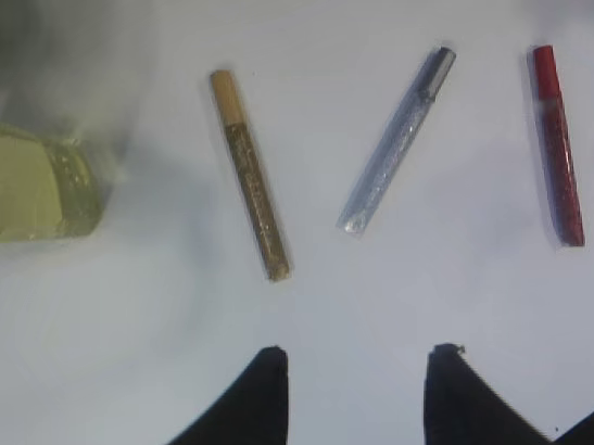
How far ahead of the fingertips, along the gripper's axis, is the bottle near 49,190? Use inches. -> Approx. 5.7 in.
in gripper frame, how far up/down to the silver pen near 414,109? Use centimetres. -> Move 3.1 cm up.
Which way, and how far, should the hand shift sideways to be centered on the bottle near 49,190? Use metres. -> 0.145 m left or so.
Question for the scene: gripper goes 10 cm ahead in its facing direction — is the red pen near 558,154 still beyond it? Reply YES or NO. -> YES
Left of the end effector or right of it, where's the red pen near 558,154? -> Right, as far as I can tell.
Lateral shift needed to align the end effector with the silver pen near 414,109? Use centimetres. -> 3.8 cm right.
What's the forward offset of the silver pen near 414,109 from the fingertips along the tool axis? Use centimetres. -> 24.6 cm forward.
